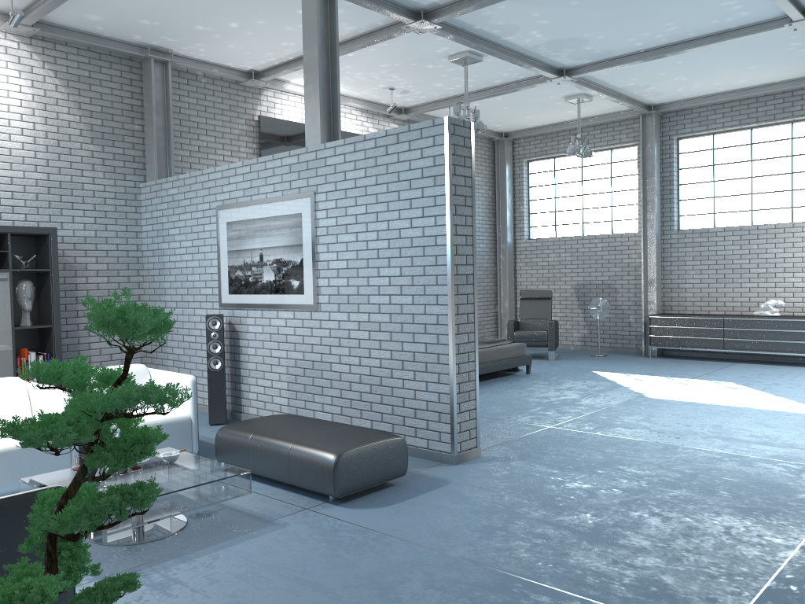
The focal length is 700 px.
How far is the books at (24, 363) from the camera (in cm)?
665.3
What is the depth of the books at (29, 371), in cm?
669.3
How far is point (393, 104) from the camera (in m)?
9.729
